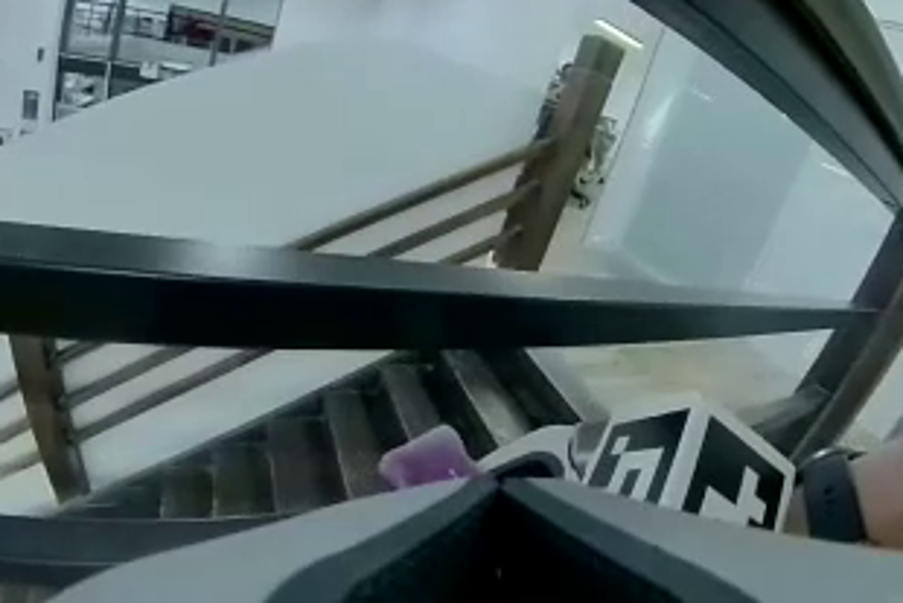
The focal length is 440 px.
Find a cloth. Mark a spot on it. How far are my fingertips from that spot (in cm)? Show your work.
Where the fingertips would meet: at (521, 468), depth ~ 11.0 cm
Cloth: at (420, 467), depth ~ 24.7 cm
Ahead = object depth - fingertip depth = 24.7 - 11.0 = 13.7 cm
Right of the fingertips ~ -4.9 cm
Down from the fingertips ~ 6.7 cm
Total distance = sqrt(ahead**2 + right**2 + down**2) = sqrt(13.7**2 + (-4.9)**2 + 6.7**2) = 16.0 cm
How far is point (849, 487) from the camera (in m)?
0.172
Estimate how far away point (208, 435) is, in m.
1.701
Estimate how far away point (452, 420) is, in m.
1.648
